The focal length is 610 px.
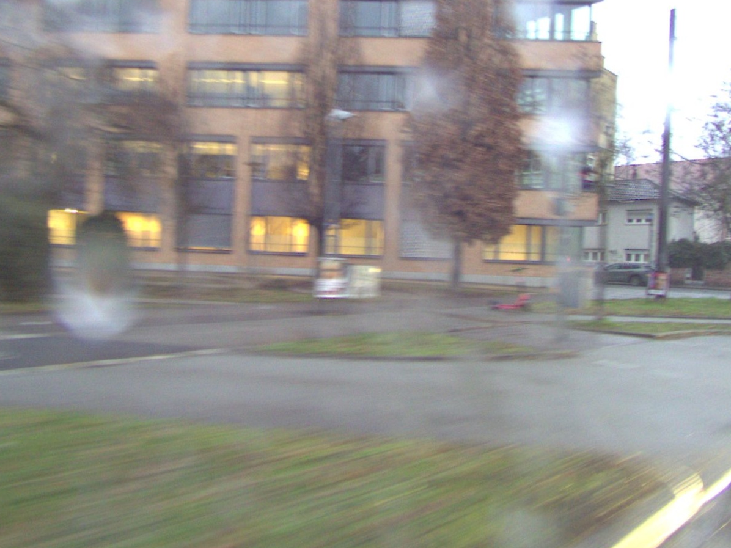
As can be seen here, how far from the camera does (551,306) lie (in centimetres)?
1792

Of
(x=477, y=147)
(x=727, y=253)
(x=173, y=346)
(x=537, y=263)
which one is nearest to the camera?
(x=173, y=346)

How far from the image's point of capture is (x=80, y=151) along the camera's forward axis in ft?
44.5

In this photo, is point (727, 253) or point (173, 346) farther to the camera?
point (727, 253)

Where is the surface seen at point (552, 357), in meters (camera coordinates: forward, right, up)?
(9.18, 2.68, -1.16)

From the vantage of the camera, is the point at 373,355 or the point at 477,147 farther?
the point at 477,147

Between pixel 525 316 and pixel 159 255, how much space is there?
19792 mm

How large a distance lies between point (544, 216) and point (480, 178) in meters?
10.5

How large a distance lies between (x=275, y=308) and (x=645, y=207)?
4447cm

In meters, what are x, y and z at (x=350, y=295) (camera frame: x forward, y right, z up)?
(17.11, -0.45, -0.57)

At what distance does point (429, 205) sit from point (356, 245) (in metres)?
8.84

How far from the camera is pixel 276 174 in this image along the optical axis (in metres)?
22.0

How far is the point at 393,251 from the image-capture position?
98.8ft

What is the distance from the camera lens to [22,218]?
11258 mm

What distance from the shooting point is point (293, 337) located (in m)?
9.05

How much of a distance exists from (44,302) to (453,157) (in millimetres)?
14020

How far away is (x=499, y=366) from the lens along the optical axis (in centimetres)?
846

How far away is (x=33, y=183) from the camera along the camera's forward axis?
1743 cm

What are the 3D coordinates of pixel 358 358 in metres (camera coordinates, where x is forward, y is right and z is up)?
(8.26, -0.11, -1.10)

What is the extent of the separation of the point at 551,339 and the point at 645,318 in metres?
6.08

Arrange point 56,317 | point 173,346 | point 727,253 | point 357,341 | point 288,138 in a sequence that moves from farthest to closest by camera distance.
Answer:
point 727,253
point 288,138
point 56,317
point 357,341
point 173,346

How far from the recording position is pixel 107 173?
611 inches

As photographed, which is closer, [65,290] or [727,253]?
[65,290]
